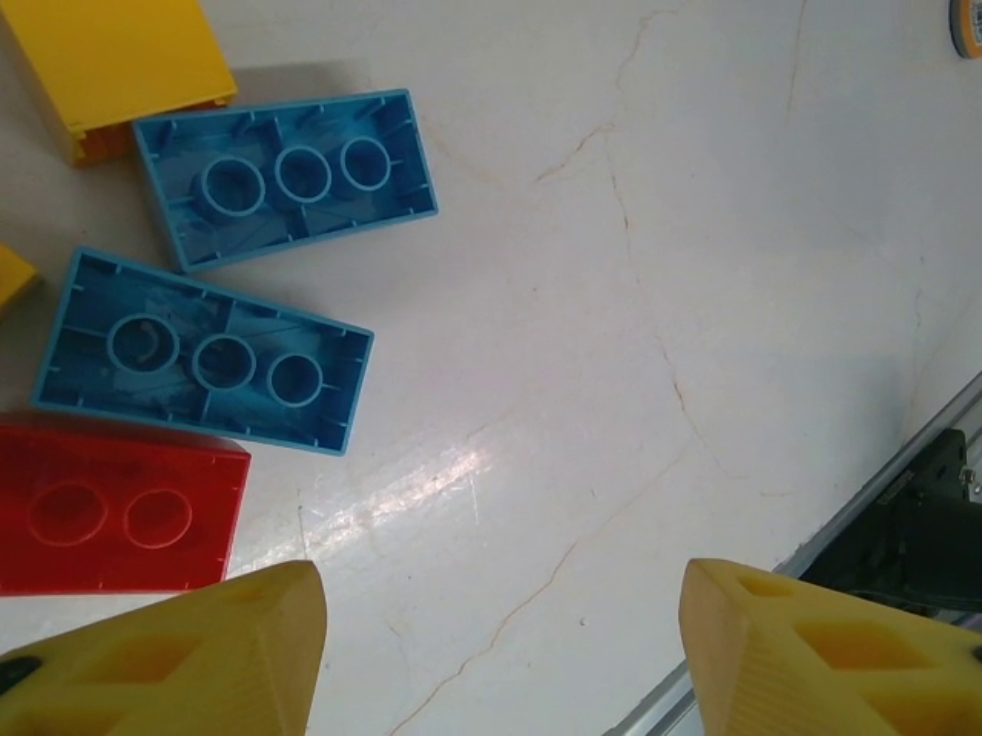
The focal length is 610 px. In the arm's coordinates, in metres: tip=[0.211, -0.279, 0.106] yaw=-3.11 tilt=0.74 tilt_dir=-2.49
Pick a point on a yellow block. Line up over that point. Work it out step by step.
Yellow block: at (115, 63)
Going straight down, the gripper lands at: (308, 483)
Gap right in the image ≈ -0.044 m
Gap up in the image ≈ 0.090 m
Image right, in the arm's axes = (cos(yaw), sin(yaw)) = (cos(-3.11), sin(-3.11)) = (-1.000, -0.032)
Image up, in the arm's axes = (-sin(yaw), cos(yaw)) = (0.032, -1.000)
Move = gap right × image right + gap up × image up = -0.044 × (-1.000, -0.032) + 0.090 × (0.032, -1.000) = (0.047, -0.089) m
Goal = tip + move = (0.211, -0.279) + (0.047, -0.089) = (0.258, -0.368) m
Length of the move = √(0.047² + (-0.089)²) = 0.101 m
Already lined up (within 0.02 m)? 0.101 ≥ 0.02, so no
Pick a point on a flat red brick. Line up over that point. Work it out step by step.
Flat red brick: at (115, 514)
Going straight down, the gripper lands at: (308, 483)
Gap right in the image ≈ -0.047 m
Gap up in the image ≈ 0.004 m
Image right, in the arm's axes = (cos(yaw), sin(yaw)) = (cos(-3.11), sin(-3.11)) = (-1.000, -0.032)
Image up, in the arm's axes = (-sin(yaw), cos(yaw)) = (0.032, -1.000)
Move = gap right × image right + gap up × image up = -0.047 × (-1.000, -0.032) + 0.004 × (0.032, -1.000) = (0.047, -0.002) m
Goal = tip + move = (0.211, -0.279) + (0.047, -0.002) = (0.258, -0.281) m
Length of the move = √(0.047² + (-0.002)²) = 0.047 m
Already lined up (within 0.02 m)? 0.047 ≥ 0.02, so no
